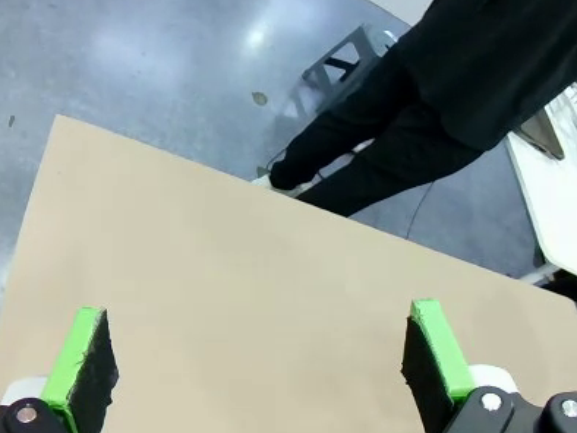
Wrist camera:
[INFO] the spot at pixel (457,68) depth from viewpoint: 104.8 centimeters
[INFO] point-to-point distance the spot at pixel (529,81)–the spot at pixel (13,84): 145.4 centimeters
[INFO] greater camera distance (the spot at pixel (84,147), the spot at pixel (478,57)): the spot at pixel (478,57)
